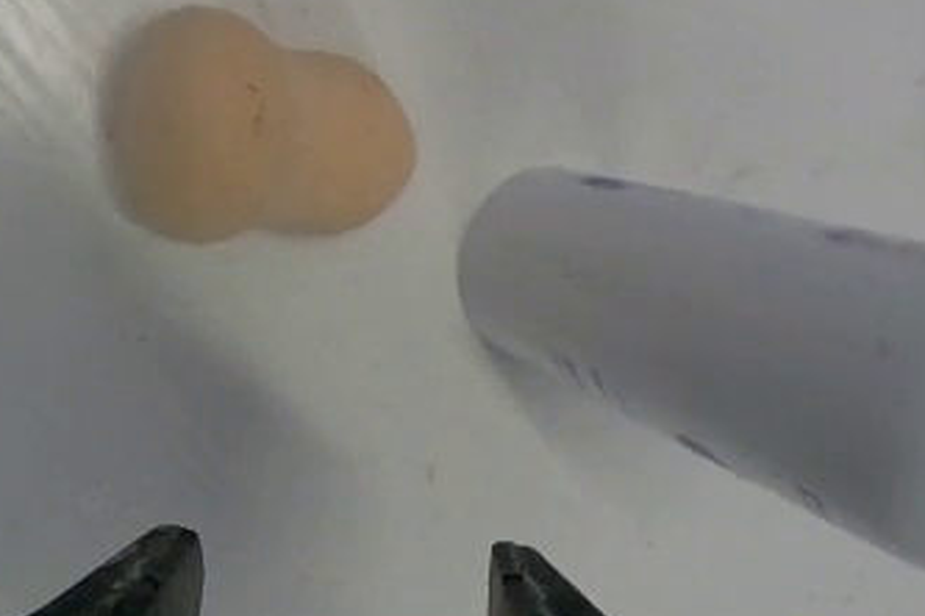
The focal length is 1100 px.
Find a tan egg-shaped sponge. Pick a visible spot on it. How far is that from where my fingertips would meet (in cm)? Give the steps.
Where the fingertips would meet: at (336, 562), depth ≈ 14.9 cm
Tan egg-shaped sponge: at (243, 131), depth ≈ 17.5 cm
Forward = object depth - fingertip depth = 17.5 - 14.9 = 2.6 cm
Right of the fingertips ≈ -1.6 cm
Down from the fingertips ≈ -6.6 cm
Distance = sqrt(forward^2 + right^2 + down^2) = sqrt(2.6^2 + (-1.6)^2 + (-6.6)^2) = 7.3 cm
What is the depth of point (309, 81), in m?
0.183
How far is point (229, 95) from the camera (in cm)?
17.3
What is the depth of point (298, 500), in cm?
24.2
